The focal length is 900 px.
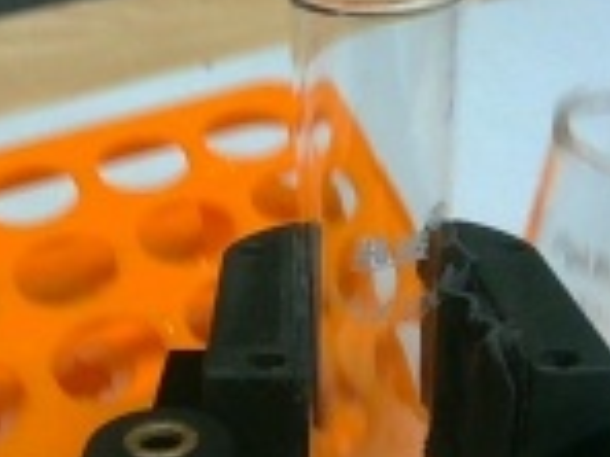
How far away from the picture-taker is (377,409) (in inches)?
3.26

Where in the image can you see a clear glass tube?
(377,47)

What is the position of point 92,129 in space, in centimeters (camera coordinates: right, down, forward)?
(-4.3, -2.0, 18.3)

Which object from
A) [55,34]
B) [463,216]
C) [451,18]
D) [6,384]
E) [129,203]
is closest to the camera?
[451,18]

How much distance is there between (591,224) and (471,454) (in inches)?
1.19

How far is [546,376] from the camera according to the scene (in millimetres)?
71

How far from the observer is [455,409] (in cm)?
8.1

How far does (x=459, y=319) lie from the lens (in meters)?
0.079

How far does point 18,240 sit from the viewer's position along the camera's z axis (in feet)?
0.522

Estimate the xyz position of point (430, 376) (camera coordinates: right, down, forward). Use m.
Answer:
(0.011, 0.014, 0.081)

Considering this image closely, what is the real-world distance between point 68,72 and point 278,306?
26.5 centimetres

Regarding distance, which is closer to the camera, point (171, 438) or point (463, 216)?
point (171, 438)

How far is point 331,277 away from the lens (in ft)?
0.246

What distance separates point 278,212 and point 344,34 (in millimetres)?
108

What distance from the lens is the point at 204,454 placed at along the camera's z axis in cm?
6.9

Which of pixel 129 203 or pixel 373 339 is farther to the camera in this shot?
pixel 129 203

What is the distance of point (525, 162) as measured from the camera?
0.854ft
